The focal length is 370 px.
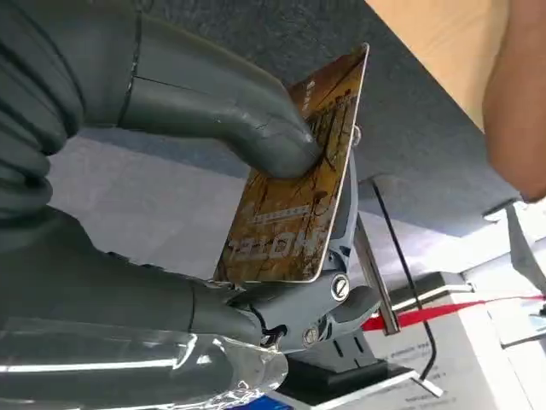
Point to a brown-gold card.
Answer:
(299, 189)

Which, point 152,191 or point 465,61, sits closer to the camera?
point 465,61

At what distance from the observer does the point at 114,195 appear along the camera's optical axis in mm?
1778

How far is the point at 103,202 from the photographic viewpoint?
1810 millimetres

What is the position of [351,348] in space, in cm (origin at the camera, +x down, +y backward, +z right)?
(39.2, -98.7, 21.6)

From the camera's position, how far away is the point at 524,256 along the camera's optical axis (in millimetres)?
2690

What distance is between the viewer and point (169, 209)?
199.3cm

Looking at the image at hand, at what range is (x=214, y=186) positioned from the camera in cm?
191.1

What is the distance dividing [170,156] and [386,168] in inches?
44.88

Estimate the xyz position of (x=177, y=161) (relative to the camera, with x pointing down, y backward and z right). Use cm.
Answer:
(-19.4, -166.6, -41.9)

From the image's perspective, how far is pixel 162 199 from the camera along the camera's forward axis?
189.6 cm

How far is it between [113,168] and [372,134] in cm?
116.1

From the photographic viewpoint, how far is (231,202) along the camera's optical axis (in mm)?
2085

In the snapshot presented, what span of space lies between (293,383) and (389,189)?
1607 mm

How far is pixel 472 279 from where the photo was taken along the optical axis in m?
4.59

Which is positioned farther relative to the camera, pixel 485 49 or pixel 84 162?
pixel 84 162

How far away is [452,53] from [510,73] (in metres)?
0.06
